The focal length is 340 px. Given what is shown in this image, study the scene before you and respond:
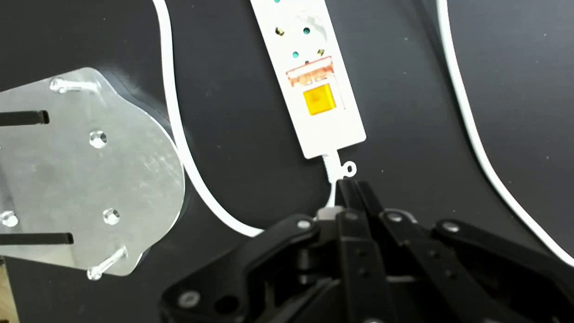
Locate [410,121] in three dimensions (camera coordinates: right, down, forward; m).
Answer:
(0.104, -0.034, 0.285)

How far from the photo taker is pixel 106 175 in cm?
30.2

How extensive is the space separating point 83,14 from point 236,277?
0.986 feet

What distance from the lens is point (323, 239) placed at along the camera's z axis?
123mm

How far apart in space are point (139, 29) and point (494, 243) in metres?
0.299

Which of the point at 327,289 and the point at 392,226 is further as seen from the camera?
the point at 392,226

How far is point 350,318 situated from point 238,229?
0.801 feet

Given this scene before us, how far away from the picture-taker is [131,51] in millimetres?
297

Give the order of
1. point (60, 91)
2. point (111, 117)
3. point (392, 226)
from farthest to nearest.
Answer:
1. point (111, 117)
2. point (60, 91)
3. point (392, 226)

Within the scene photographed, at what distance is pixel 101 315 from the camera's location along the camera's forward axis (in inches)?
13.95

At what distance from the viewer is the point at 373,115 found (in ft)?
0.944

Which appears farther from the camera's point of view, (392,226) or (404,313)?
(392,226)

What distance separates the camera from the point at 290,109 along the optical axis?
0.282 meters

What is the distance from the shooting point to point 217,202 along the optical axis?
31.6 cm

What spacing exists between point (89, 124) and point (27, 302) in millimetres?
217

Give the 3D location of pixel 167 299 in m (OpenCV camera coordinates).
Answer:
(-0.029, 0.034, 0.084)

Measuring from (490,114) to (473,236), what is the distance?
0.203 meters

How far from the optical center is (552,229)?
292 mm

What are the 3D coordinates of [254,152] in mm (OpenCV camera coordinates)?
(-29, -8, 304)

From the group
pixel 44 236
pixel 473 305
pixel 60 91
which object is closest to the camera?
pixel 473 305

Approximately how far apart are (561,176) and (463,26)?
0.491 feet

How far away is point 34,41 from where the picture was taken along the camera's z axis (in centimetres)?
30.4
